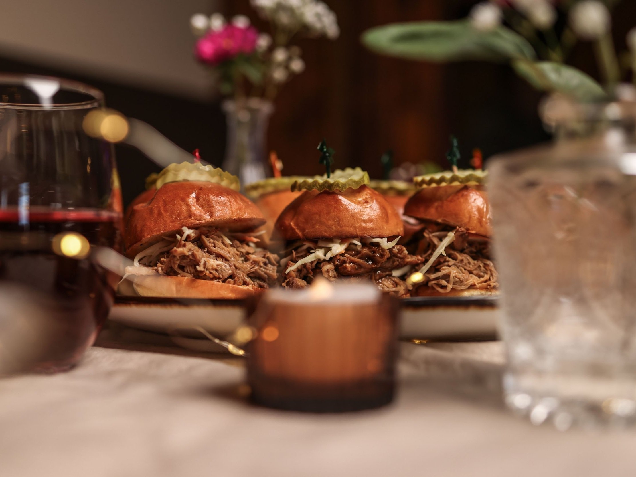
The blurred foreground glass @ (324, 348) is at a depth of 39 centimetres.
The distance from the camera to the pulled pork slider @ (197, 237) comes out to 56 centimetres.
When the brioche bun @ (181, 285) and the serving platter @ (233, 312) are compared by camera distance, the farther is the brioche bun.
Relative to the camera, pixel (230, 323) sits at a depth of 48 centimetres.
